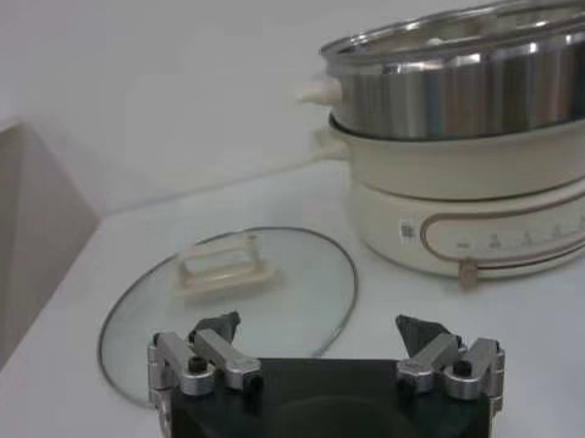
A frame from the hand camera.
Q: is the point at 546,94 closer than 0.12 meters to the camera
(yes/no)
A: no
Q: Based on this photo, what's the distance between the point at 552,76 and the point at 370,214? (in metres) Use a full sentence.
A: The Euclidean distance from the point at 552,76 to the point at 370,214 measures 0.201 meters.
Q: How far does the point at 25,114 lie from the point of view of this shot? (in metres) Use a full sentence.
A: The distance between the lens and the point at 25,114 is 0.670 meters.
Q: Of the point at 552,76 and the point at 429,238, is the latter farther from the camera? (yes/no)
A: yes
